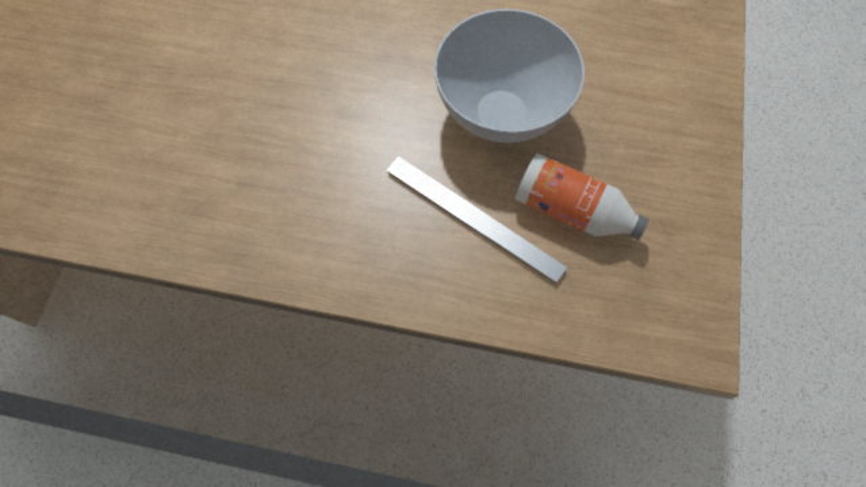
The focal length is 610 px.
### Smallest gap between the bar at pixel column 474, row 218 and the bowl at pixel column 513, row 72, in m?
0.08

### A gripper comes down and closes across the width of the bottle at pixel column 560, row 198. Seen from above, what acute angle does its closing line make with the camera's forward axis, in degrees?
28

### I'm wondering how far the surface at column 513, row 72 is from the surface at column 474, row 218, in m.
0.23

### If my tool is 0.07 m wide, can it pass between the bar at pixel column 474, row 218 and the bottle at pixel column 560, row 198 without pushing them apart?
no

